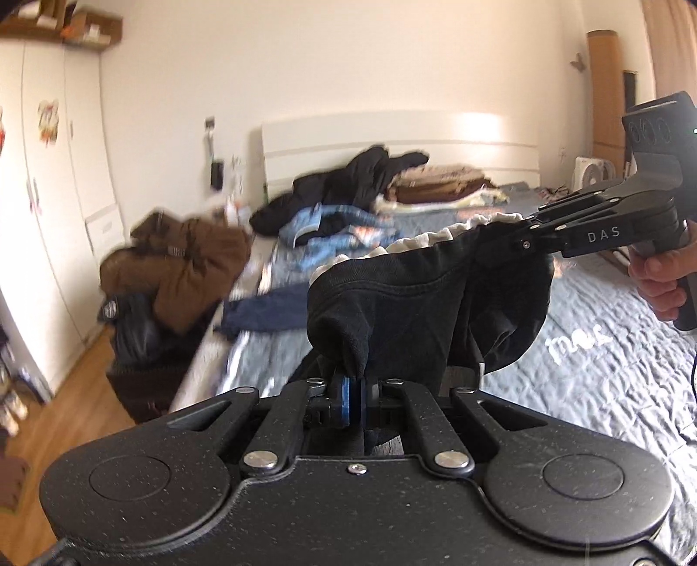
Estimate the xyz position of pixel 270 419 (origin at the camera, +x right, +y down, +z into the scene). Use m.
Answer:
(-0.023, 0.036, 0.081)

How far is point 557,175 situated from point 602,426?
2111mm

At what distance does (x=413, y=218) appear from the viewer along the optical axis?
1.399m

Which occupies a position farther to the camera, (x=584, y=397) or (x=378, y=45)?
(x=378, y=45)

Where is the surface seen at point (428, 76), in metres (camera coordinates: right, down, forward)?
(0.437, -1.266, 1.630)

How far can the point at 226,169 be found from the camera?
1798mm

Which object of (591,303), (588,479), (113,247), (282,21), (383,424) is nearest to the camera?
(588,479)

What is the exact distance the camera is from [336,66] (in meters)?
1.582

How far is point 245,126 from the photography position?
1697 mm

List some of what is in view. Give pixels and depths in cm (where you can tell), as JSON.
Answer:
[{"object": "grey-blue quilted bed", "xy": [588, 370], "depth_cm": 51.1}, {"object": "black garment", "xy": [414, 296]}, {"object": "black jacket", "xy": [362, 179], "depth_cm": 139.5}]

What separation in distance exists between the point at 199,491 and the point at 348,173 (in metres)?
1.480

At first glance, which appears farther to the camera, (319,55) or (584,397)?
(319,55)

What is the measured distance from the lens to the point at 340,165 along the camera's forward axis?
176.7cm

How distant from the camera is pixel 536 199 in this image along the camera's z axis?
1.656 meters

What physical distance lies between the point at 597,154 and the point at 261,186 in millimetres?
2332

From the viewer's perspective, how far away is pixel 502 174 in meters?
1.843

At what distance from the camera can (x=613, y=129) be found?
1.498 m

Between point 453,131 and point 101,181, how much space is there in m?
2.283
